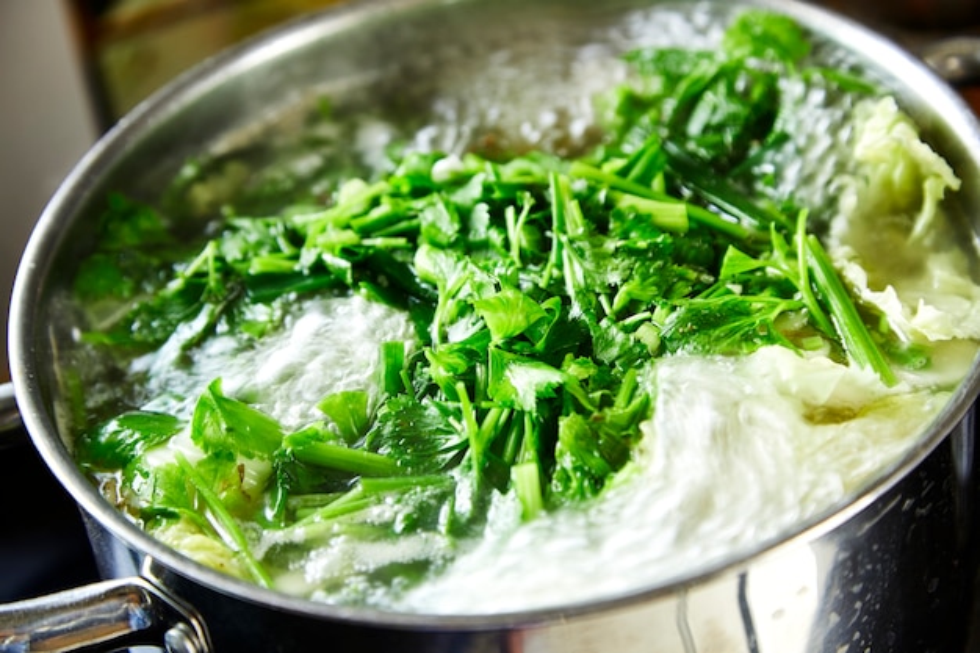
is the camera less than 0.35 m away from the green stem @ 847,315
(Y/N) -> N
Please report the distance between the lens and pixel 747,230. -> approx. 0.508 m
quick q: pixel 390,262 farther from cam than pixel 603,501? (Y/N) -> Y
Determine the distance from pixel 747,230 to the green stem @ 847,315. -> approx. 0.053 m
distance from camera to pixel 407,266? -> approx. 0.508 m
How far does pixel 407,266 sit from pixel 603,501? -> approx. 0.113 m
